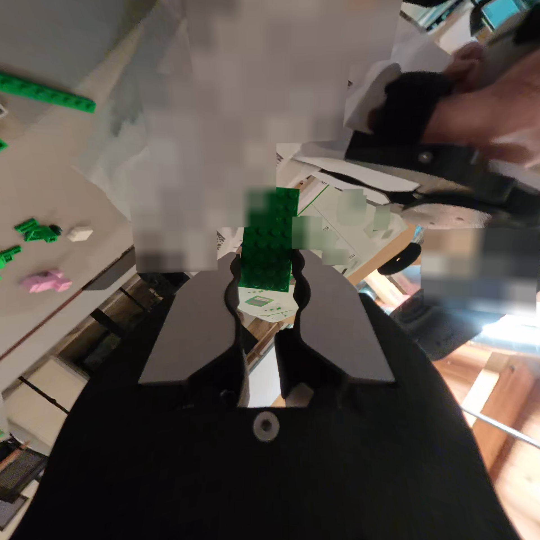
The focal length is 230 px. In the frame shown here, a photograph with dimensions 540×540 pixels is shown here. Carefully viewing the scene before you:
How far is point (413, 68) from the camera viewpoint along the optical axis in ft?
0.408

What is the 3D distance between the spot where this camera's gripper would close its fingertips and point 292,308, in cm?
36.2

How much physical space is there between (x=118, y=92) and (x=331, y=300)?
191mm

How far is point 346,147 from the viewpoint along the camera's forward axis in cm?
11.9

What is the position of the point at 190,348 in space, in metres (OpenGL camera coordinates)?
(-0.025, -0.025, -0.071)

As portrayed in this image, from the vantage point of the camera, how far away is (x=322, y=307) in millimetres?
87

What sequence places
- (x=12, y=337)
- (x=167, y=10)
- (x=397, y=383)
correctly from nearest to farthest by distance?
(x=397, y=383), (x=167, y=10), (x=12, y=337)

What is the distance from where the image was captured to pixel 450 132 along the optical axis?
0.348 feet

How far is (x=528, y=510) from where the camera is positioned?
1.535 m

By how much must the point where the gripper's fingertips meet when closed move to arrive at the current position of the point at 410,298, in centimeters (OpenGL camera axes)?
(9.9, -2.9, -1.2)

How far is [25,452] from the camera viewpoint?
7.144 ft

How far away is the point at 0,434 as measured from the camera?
1.796 m

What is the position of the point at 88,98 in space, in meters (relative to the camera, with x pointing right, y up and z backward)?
(-0.130, 0.123, -0.162)

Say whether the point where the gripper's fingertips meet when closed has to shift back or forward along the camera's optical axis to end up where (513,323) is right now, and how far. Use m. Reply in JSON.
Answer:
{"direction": "forward", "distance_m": 1.682}

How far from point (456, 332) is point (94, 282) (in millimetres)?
524

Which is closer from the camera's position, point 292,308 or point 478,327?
point 478,327

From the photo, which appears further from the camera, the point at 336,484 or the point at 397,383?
the point at 397,383

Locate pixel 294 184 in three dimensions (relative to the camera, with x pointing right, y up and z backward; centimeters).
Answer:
(1.6, 5.8, -15.4)

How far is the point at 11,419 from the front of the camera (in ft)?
10.218

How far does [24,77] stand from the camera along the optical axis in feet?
0.417

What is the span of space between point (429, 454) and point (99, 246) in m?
0.412

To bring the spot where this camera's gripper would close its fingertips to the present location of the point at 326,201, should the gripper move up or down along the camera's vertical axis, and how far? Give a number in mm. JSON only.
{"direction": "up", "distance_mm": 107}

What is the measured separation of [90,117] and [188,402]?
22.3 centimetres

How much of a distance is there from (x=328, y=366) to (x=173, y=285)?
1787 millimetres

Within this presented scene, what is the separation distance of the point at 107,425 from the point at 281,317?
0.479 metres

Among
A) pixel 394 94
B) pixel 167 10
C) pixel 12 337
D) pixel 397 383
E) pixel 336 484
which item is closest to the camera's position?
pixel 336 484

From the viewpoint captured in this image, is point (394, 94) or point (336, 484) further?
point (394, 94)
